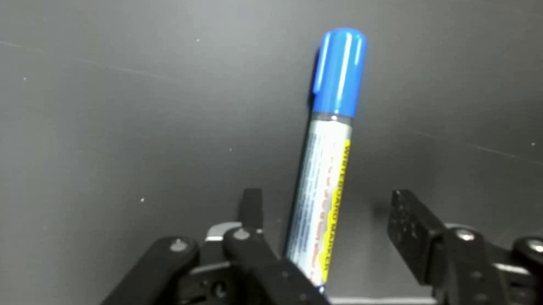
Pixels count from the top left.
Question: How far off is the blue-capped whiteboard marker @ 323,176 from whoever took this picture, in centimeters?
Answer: About 17.0 centimeters from the camera.

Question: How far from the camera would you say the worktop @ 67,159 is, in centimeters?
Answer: Its depth is about 16.7 centimeters.

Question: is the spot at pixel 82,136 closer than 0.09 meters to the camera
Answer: no

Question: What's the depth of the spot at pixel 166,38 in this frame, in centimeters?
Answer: 17.3 centimeters.

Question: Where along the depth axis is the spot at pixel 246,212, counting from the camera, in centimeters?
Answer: It's about 14.0 centimeters away.

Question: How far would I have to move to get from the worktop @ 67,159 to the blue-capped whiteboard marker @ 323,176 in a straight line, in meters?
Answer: approx 0.108 meters

